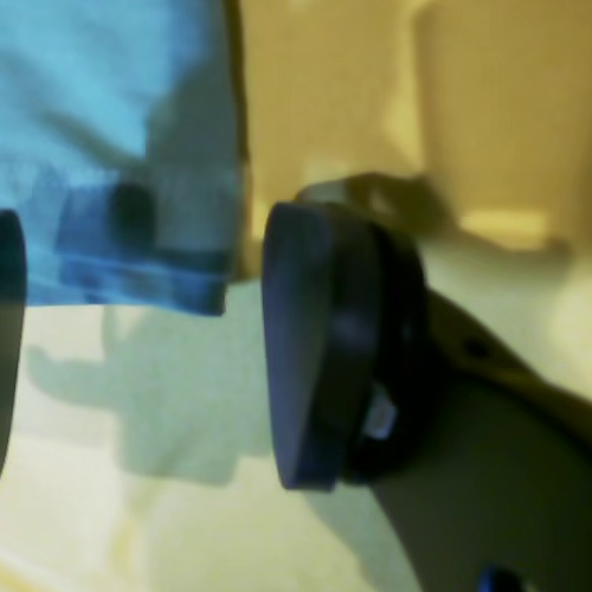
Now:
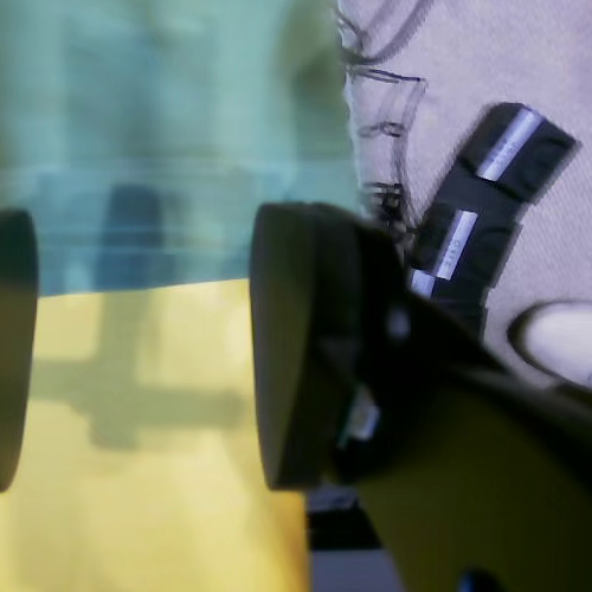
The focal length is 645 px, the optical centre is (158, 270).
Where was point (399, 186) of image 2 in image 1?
out of view
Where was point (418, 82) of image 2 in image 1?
out of view
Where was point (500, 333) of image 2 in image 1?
out of view
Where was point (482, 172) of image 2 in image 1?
out of view
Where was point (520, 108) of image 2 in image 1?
out of view
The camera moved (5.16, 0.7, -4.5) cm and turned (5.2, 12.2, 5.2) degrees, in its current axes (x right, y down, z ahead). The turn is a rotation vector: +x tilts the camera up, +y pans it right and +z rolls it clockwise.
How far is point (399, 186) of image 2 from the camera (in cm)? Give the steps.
In image 1: out of view, so can't triangulate
Depth ≈ 90.8 cm
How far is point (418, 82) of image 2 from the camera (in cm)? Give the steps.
In image 1: out of view, so can't triangulate
Depth ≈ 86.0 cm
